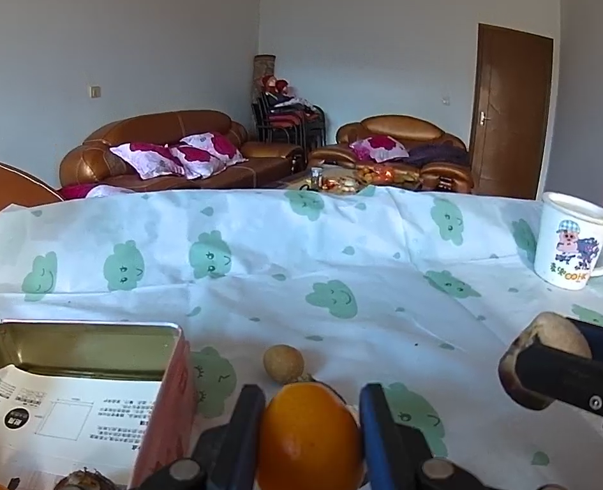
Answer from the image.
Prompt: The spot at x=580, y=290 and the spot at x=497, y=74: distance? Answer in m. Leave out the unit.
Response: 4.309

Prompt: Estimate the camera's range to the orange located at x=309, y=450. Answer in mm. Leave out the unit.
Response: 92

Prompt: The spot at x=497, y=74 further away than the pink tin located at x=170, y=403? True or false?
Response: true

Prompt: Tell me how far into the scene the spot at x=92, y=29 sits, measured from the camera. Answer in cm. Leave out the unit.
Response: 229.2

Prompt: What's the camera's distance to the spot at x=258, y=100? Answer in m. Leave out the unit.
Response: 4.256

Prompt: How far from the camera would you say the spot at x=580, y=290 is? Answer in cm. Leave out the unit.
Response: 38.0

